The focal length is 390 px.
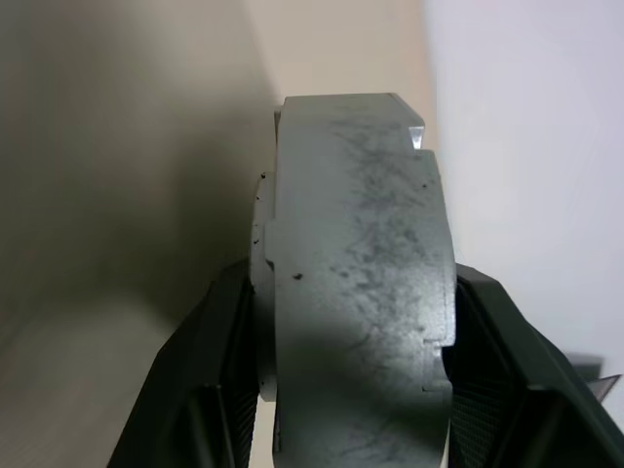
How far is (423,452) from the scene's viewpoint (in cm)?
6.4

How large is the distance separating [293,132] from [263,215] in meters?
0.018

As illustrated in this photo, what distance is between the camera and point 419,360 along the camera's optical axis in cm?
6.3

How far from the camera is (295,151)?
7.3 centimetres

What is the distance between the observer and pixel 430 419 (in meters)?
0.064

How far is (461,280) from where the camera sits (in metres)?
0.076

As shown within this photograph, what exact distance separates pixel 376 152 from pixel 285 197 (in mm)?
20

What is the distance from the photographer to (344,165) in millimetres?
72

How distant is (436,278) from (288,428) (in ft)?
0.115

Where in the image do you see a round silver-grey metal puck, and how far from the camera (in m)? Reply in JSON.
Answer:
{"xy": [357, 292], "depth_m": 0.063}

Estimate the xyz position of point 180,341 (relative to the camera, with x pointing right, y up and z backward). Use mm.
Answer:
(-22, -18, -63)

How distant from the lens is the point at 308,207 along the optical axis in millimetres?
68

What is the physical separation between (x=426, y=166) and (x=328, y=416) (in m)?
0.048

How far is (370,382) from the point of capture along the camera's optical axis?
6.2 cm

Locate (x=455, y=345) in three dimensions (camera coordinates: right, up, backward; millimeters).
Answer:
(28, -21, -74)
